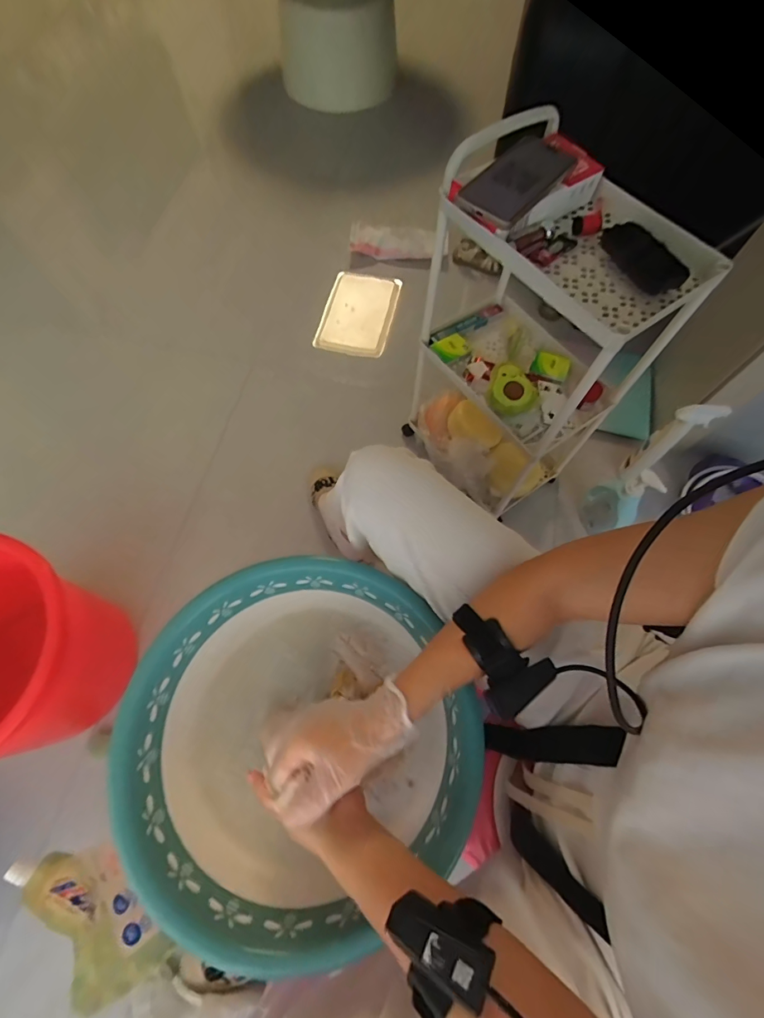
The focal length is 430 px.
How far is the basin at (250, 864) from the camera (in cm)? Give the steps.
Opposite edges: (290, 556), (290, 980)
Actual size ≈ 47.7 cm
Size in the image = 980 - 556 = 424 px
Distance from the camera = focal length × actual size / size in the image = 430 × 47.7 / 424 = 48.4 cm
